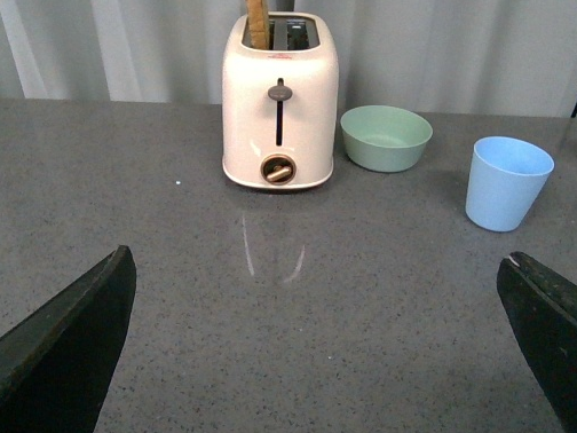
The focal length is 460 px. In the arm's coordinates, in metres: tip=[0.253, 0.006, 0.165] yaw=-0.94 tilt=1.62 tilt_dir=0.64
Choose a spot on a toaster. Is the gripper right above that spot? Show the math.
Toaster: pixel (281, 88)
Spot straight below the gripper: below the picture
Gap right in the picture ≈ 0.002 m
Gap up in the picture ≈ 0.360 m
Picture right, in the arm's axes = (cos(yaw), sin(yaw)) = (cos(-0.94), sin(-0.94)) = (0.590, -0.808)
Picture up, in the arm's axes = (-sin(yaw), cos(yaw)) = (0.808, 0.590)
Move = gap right × picture right + gap up × picture up = 0.002 × (0.590, -0.808) + 0.360 × (0.808, 0.590) = (0.292, 0.211) m
New position = tip + move = (0.253, 0.006) + (0.292, 0.211) = (0.545, 0.217) m
Distance to move = √(0.292² + 0.211²) = 0.360 m
Lined up (within 0.02 m)? 0.360 ≥ 0.02, so no
